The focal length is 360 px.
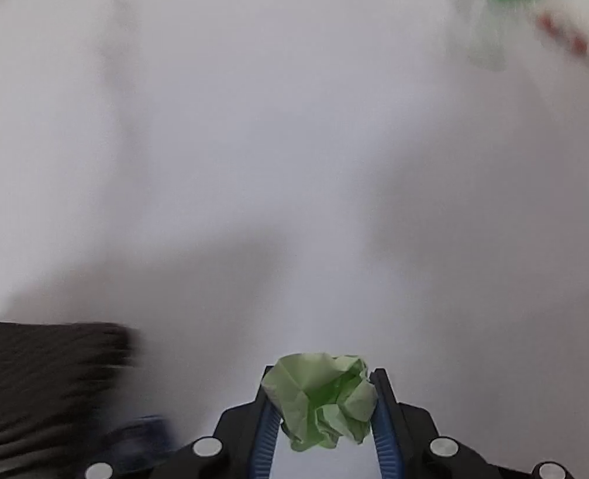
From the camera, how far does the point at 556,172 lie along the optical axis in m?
0.26

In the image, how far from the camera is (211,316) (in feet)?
0.60

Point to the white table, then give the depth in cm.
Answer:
(271, 148), 23.6 cm

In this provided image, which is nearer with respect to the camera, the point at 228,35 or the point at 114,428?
the point at 114,428

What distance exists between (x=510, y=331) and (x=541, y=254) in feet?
0.23

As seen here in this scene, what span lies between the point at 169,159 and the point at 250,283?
10.3 cm

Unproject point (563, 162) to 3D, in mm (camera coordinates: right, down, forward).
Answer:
(254, -86, 272)

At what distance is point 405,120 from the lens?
0.854 feet

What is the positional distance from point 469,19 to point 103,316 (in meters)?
0.52

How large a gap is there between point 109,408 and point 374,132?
245 mm

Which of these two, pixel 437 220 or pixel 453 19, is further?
pixel 453 19

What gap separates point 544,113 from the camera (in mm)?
302

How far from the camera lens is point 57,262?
190 millimetres

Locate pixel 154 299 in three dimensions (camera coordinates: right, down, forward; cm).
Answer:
(-7.7, 3.0, 18.6)

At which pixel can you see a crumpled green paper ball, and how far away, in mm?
[321,410], 95 mm

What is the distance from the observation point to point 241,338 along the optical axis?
0.591ft

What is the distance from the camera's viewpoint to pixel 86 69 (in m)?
0.27

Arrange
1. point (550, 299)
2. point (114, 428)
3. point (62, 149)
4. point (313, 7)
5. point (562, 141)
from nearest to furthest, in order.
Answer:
point (114, 428) < point (550, 299) < point (62, 149) < point (562, 141) < point (313, 7)

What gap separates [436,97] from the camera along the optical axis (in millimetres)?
280
